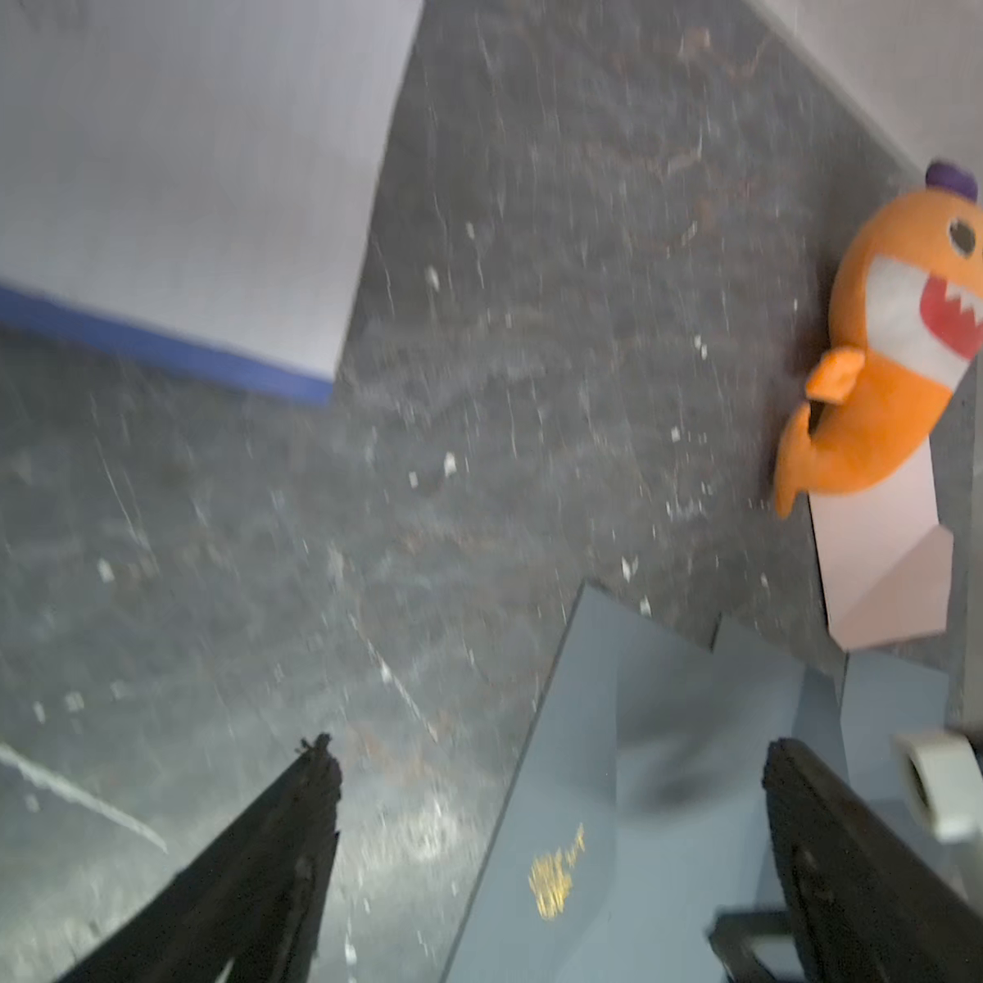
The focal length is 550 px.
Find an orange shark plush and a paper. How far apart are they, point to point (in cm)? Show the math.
Orange shark plush: at (918, 288), depth ≈ 33.5 cm
Paper: at (138, 151), depth ≈ 16.1 cm
Offset in the image plane ≈ 34.5 cm
Depth offset = 33.5 − 16.1 = 17.4 cm
Total distance = √(offset in the image plane² + depth offset²) = √(34.5² + 17.4²) = 38.6 cm
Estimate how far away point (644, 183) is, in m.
0.288
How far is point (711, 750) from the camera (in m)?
0.322
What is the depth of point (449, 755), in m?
0.223
